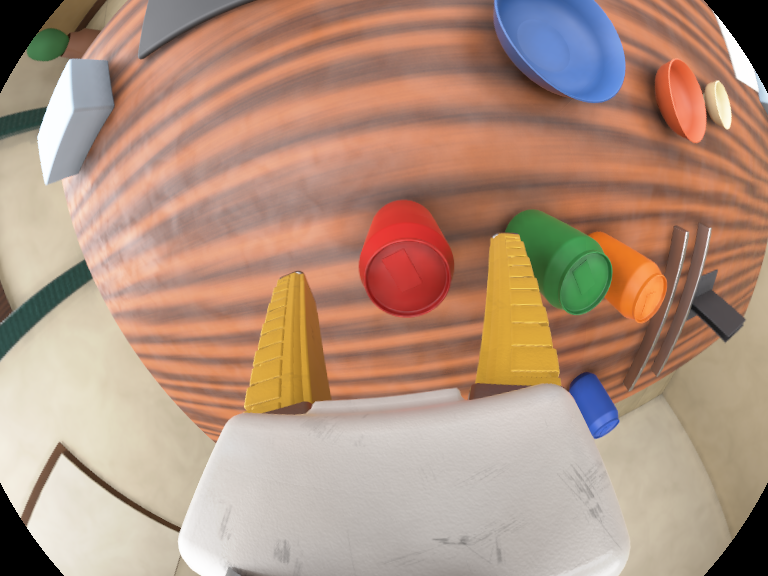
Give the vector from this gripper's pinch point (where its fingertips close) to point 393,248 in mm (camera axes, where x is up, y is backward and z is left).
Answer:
(10, 28, 4)

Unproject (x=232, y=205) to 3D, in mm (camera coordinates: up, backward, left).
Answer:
(88, -234, 161)

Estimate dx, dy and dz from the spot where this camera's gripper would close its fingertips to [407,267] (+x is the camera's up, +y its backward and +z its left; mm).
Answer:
(0, 25, -4)

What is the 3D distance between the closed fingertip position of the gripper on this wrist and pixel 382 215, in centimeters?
4.5

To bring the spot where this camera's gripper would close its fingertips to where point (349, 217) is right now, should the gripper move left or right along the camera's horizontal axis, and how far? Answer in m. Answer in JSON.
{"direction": "left", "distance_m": 0.042}

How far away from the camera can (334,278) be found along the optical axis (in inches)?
10.66

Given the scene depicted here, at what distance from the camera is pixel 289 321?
0.111 meters

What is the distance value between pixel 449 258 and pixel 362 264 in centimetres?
5.1

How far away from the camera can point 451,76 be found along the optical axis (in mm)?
169

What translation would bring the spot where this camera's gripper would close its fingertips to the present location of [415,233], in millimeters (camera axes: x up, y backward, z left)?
(18, 28, -8)

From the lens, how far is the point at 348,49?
0.159 meters

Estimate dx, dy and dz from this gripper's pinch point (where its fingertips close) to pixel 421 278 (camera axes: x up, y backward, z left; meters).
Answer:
(-0.006, 0.020, -0.012)

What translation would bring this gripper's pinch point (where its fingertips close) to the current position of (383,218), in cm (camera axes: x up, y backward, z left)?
(3.5, -0.4, 1.0)

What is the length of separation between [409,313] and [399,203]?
0.094 metres

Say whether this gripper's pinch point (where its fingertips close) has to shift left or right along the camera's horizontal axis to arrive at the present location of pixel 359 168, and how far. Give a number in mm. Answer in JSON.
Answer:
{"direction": "left", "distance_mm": 31}

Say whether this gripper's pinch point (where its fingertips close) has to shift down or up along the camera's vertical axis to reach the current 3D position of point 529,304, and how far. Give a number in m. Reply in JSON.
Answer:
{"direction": "down", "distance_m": 0.018}

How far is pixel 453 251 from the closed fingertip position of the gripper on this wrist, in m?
0.105

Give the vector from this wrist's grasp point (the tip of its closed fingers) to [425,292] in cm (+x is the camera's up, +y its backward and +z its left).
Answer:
(-1.4, 1.6, -1.5)

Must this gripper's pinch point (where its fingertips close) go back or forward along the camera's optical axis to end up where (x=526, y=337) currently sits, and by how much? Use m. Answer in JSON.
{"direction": "back", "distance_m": 0.099}

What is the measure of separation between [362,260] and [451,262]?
5.3 cm
